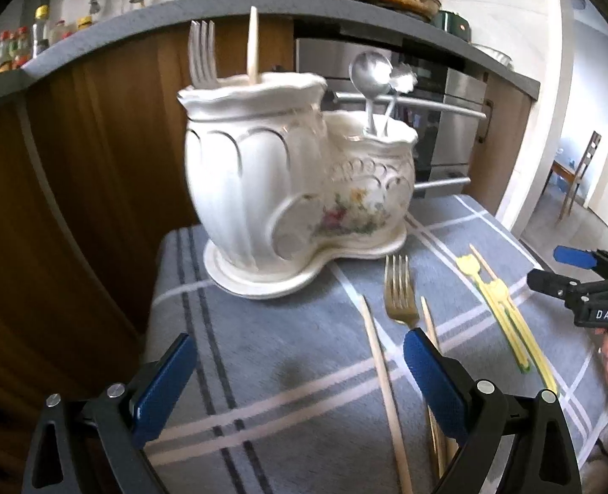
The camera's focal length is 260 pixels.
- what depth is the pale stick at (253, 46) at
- Approximately 14.4 cm.
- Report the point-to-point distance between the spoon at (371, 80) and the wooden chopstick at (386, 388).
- Approximately 24.9 cm.
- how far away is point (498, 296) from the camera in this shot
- Approximately 19.8 cm.
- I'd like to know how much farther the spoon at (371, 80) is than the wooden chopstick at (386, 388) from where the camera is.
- Approximately 5.0 cm.
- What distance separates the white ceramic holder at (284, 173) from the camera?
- Approximately 12.9 cm.
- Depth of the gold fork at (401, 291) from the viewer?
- Approximately 20.5 cm.
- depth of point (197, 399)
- Approximately 13.7 cm.
